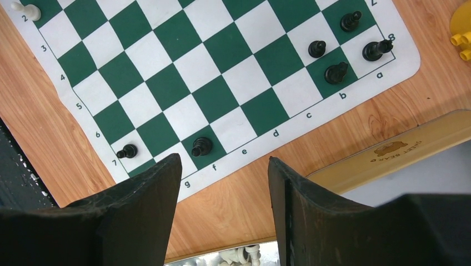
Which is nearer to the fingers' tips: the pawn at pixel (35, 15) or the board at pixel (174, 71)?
The board
